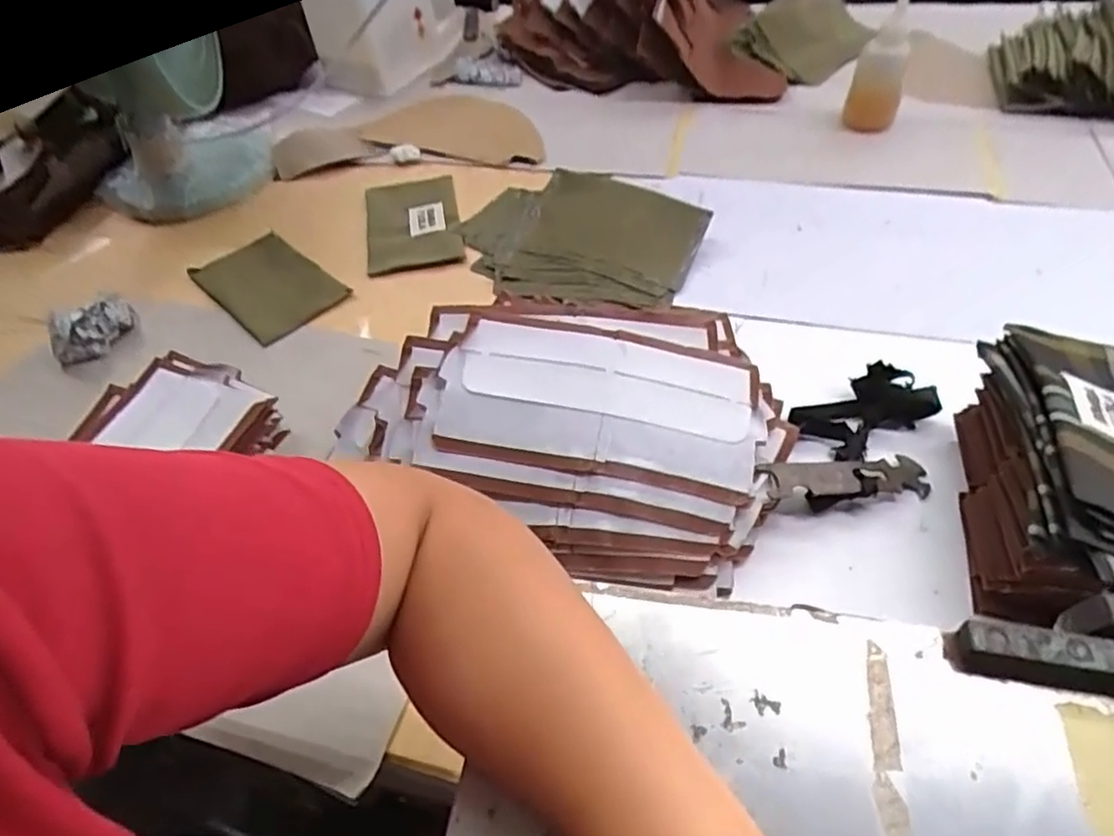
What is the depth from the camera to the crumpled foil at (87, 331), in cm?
64.6
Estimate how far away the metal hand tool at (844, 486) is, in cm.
48.6
